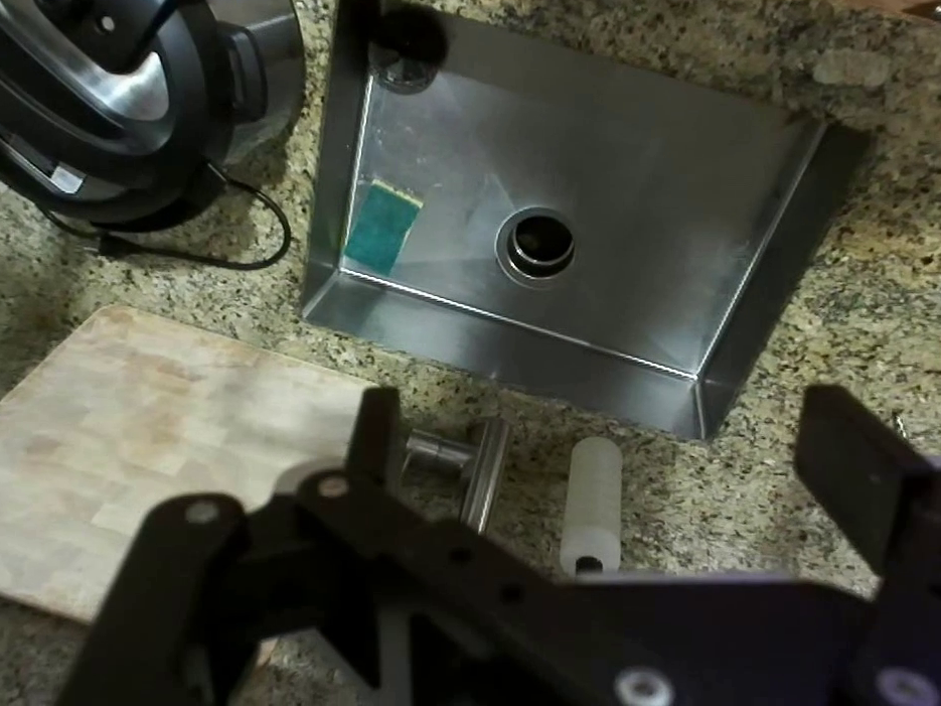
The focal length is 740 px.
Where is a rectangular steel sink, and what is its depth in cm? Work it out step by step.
Location: (642, 172)
Endpoints: (318, 154), (793, 290)
Size in the image = sqrt((793 - 318)^2 + (290 - 154)^2) = 494 px
Real size ≈ 53.2 cm
Distance from the camera = focal length * real size / size in the image = 740 * 53.2 / 494 = 79.7 cm
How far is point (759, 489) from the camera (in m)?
0.89
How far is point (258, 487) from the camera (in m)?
0.77
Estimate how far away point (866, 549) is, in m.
0.14
